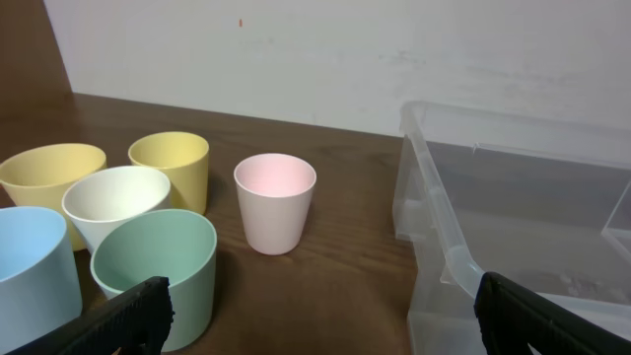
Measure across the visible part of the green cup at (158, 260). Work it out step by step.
Actual size ≈ 9.4 cm
Opposite edges: (122, 225), (211, 311)
Size in the image = √((211 - 122)² + (311 - 225)²) = 124 px
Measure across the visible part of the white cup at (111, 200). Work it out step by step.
Actual size ≈ 7.9 cm
Opposite edges: (74, 223), (161, 172)
Size in the image = √((161 - 74)² + (223 - 172)²) = 101 px
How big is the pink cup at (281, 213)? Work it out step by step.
Actual size ≈ 10.2 cm
Opposite edges: (271, 153), (288, 250)
Size in the image = √((288 - 271)² + (250 - 153)²) = 98 px
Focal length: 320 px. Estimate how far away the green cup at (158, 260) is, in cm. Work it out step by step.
Depth = focal length · actual size / size in the image = 320 · 9.4 / 124 = 24.3 cm
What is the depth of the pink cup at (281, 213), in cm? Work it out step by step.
Depth = focal length · actual size / size in the image = 320 · 10.2 / 98 = 33.3 cm
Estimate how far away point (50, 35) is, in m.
0.590
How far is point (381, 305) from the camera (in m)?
0.292
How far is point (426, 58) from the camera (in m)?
0.533
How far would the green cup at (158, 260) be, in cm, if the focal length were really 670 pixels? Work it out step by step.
Depth = focal length · actual size / size in the image = 670 · 9.4 / 124 = 50.8 cm
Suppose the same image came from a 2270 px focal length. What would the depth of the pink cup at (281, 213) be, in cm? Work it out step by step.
Depth = focal length · actual size / size in the image = 2270 · 10.2 / 98 = 236.3 cm
